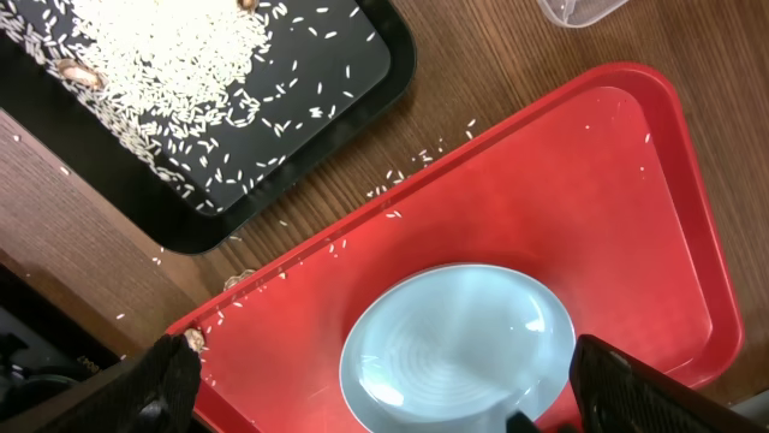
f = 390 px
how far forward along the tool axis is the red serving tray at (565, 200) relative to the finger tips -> 184 mm or so.
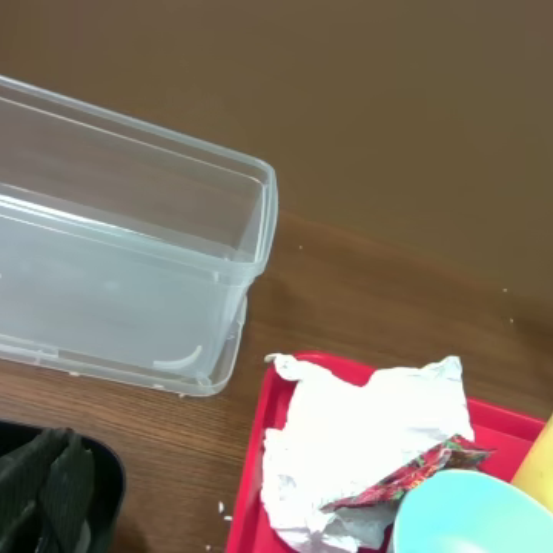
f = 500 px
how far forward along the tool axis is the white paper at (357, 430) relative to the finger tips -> 170 mm or so.
